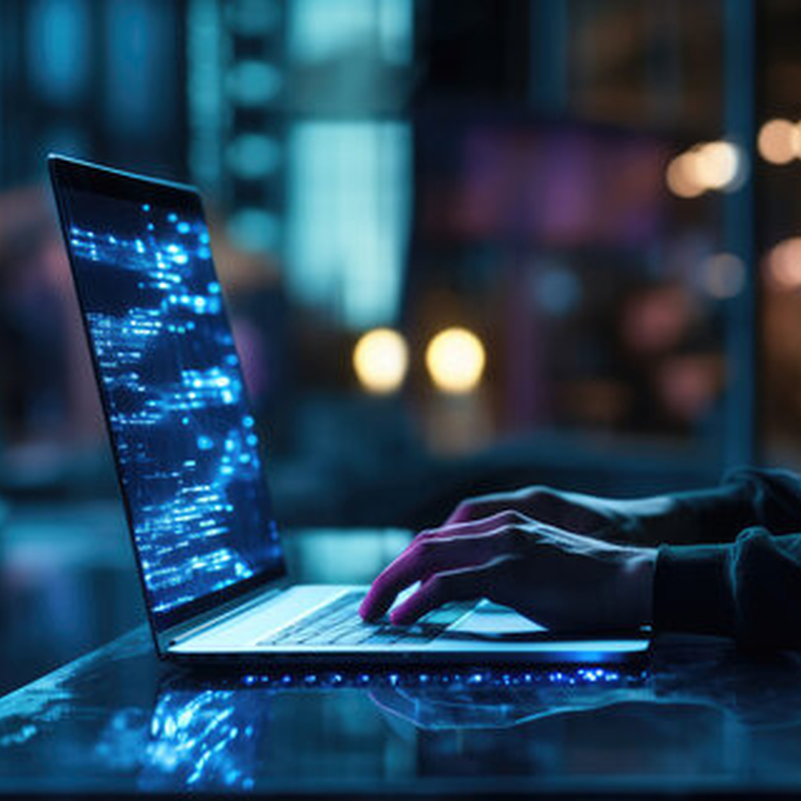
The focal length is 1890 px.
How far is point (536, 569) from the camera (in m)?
0.84
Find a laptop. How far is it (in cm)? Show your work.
Position in the image: (224, 461)
Opposite edges: (48, 161), (379, 662)
Size in the image = sqrt((379 - 48)^2 + (662 - 161)^2) = 600 px
Actual size: about 29.0 cm
Distance from the camera = focal length * actual size / size in the image = 1890 * 29.0 / 600 = 91.3 cm
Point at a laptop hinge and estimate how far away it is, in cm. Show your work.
Position in the image: (216, 617)
Opposite edges: (158, 644), (284, 586)
Size in the image = sqrt((284 - 158)^2 + (644 - 586)^2) = 139 px
Actual size: about 6.6 cm
Distance from the camera = focal length * actual size / size in the image = 1890 * 6.6 / 139 = 89.7 cm
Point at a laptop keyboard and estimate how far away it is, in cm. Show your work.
Position in the image: (361, 632)
Opposite edges: (259, 642), (471, 607)
Size in the image = sqrt((471 - 259)^2 + (642 - 607)^2) = 215 px
Actual size: about 10.2 cm
Distance from the camera = focal length * actual size / size in the image = 1890 * 10.2 / 215 = 89.7 cm
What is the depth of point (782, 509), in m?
1.04
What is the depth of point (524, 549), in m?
0.84
